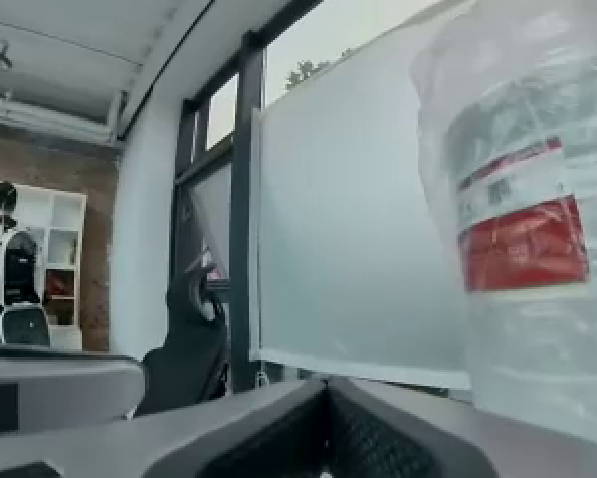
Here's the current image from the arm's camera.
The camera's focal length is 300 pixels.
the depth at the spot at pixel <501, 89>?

183 millimeters

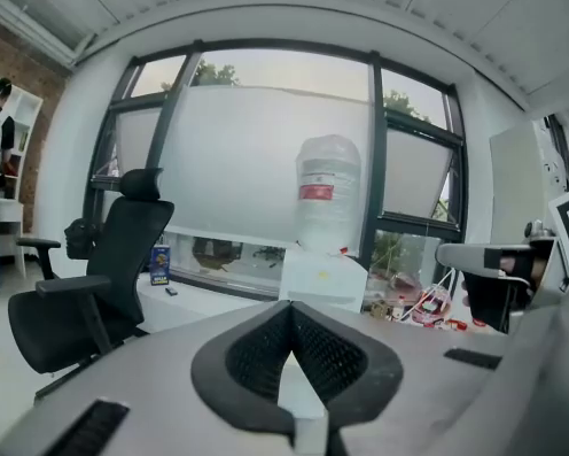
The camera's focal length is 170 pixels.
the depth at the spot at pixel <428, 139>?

1076 millimeters

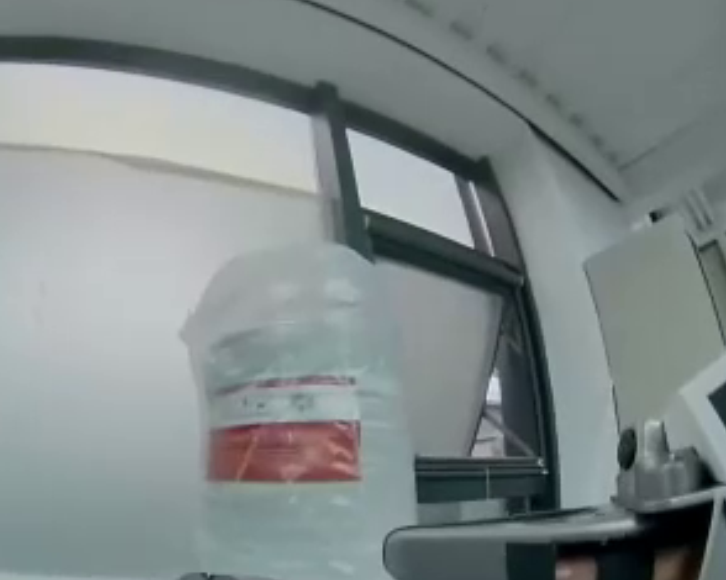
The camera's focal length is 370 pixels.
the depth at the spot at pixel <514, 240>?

1794 millimeters

